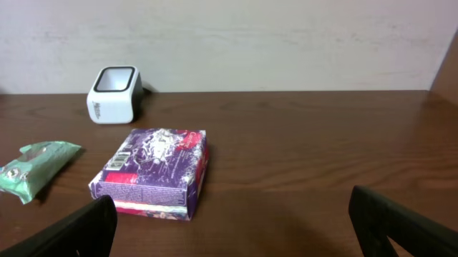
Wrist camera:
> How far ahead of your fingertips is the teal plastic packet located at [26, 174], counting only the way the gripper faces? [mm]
Approx. 162 millimetres.
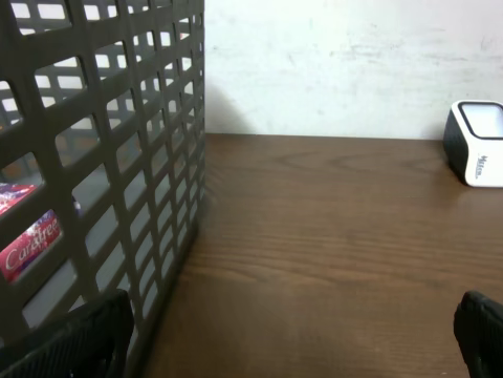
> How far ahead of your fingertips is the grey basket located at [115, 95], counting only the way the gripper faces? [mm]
Approx. 91 millimetres.
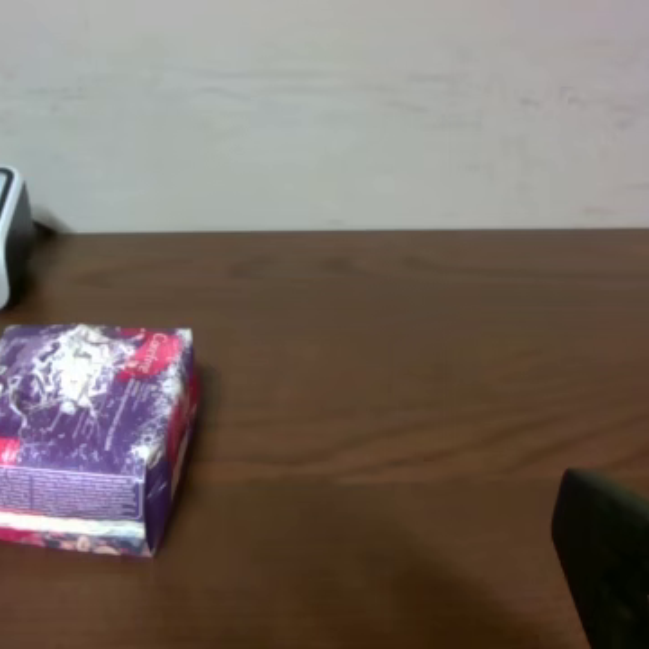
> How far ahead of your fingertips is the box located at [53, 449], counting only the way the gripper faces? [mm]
Approx. 140 millimetres.
